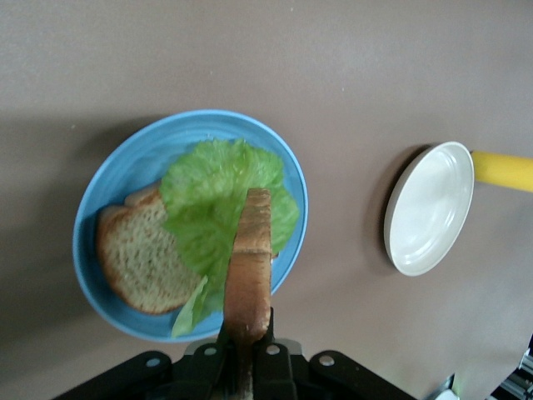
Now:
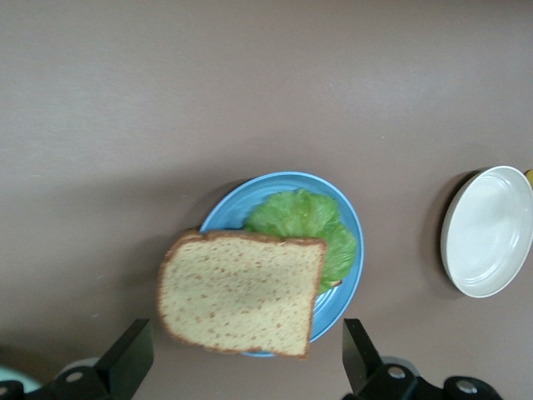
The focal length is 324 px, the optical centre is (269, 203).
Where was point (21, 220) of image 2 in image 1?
out of view
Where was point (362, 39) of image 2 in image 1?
out of view
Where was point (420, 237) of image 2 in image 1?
[365, 210]
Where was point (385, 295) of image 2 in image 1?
[322, 271]
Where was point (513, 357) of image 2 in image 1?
[427, 329]
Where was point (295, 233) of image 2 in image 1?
[225, 195]
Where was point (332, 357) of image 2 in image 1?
hidden
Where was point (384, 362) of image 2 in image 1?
on the gripper
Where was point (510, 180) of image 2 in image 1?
[456, 158]
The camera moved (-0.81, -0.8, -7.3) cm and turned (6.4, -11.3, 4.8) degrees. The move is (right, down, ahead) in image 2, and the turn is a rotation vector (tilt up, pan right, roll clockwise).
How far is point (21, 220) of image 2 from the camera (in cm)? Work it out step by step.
In image 1: out of view, so can't triangulate
Depth by eye ≈ 26.2 cm
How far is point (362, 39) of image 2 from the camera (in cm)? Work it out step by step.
In image 1: out of view, so can't triangulate
Depth by eye ≈ 36.6 cm
